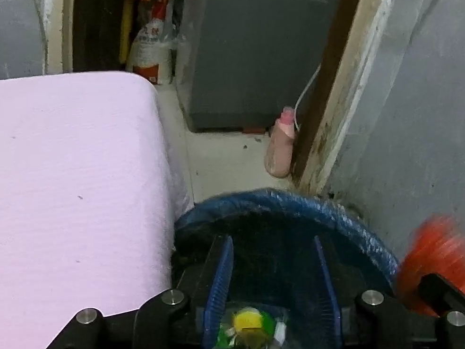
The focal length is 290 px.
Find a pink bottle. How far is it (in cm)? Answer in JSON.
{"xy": [283, 148], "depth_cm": 92.3}
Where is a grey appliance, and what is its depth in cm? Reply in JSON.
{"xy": [264, 30], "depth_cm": 89.9}
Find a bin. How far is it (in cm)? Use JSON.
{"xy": [344, 223], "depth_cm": 32.1}
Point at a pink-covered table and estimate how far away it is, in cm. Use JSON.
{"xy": [32, 205], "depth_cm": 11.2}
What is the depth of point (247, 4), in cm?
82.4
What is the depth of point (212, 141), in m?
1.06
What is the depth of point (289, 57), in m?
0.99
